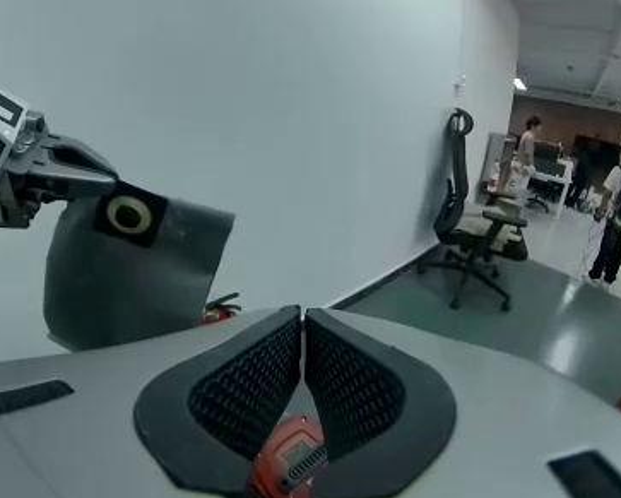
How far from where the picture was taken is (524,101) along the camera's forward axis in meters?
4.839

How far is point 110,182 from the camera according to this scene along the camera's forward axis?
258 millimetres

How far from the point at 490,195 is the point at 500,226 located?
1.851 feet

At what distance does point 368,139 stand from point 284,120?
42.5 centimetres

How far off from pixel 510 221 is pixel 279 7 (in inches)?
55.00

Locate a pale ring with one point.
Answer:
(127, 214)

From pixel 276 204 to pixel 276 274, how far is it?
0.294 m

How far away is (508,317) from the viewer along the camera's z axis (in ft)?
4.700

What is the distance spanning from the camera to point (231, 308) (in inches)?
32.38

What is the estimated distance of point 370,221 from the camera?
1258mm

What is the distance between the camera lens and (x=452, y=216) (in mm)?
1419

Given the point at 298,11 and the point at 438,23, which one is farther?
the point at 438,23

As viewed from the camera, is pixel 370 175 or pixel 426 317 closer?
pixel 370 175

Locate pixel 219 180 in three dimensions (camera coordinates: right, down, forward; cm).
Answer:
(-26.0, -18.7, 69.1)

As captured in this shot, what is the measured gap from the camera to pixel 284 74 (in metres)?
0.638

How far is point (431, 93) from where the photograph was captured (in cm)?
114.1

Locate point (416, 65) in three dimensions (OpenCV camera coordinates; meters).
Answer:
(0.525, -0.844, 0.974)

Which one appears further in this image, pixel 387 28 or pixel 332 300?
pixel 332 300
